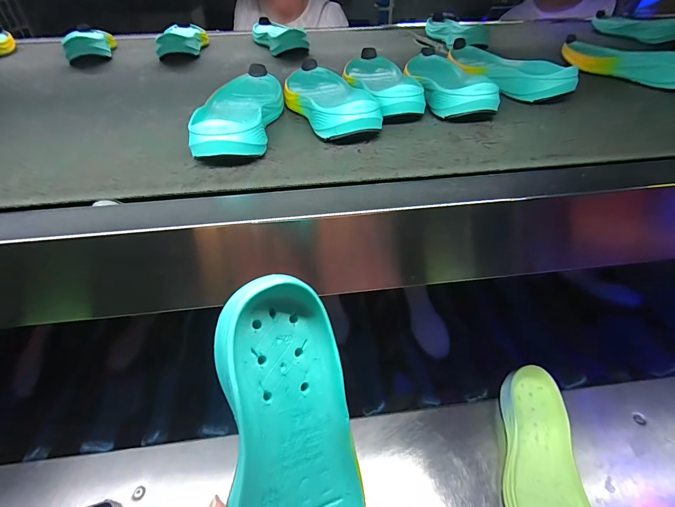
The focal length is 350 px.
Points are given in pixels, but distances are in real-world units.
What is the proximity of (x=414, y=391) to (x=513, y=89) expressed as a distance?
0.531m

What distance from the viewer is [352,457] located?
227 mm

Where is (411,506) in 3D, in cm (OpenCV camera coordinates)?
(10.4, 35.3, 48.8)

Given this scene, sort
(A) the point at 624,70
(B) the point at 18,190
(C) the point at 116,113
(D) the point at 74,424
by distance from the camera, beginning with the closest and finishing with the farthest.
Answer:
(B) the point at 18,190 → (C) the point at 116,113 → (A) the point at 624,70 → (D) the point at 74,424

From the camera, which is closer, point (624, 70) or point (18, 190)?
point (18, 190)

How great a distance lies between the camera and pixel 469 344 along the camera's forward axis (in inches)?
28.39

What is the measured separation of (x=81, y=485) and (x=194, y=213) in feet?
1.674

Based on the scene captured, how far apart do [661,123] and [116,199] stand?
2.020ft

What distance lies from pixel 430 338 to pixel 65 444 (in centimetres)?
68.6

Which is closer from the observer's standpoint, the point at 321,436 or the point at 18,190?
the point at 321,436

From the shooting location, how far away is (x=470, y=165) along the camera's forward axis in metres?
0.345

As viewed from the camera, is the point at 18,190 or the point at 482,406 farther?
the point at 482,406

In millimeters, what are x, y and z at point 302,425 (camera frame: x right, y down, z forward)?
(-22, 110, 224)

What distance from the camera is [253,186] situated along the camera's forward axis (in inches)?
12.54

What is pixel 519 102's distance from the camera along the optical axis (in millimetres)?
474

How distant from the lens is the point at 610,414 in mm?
588

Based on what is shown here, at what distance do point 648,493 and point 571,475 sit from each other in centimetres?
11.7

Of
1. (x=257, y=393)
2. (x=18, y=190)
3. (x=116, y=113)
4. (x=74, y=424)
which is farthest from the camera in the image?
(x=74, y=424)

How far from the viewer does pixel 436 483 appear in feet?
1.645

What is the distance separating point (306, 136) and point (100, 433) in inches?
24.08

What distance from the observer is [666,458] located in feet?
1.723

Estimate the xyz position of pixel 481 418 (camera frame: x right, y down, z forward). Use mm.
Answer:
(240, 276, 582)

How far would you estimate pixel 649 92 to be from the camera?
50.6cm
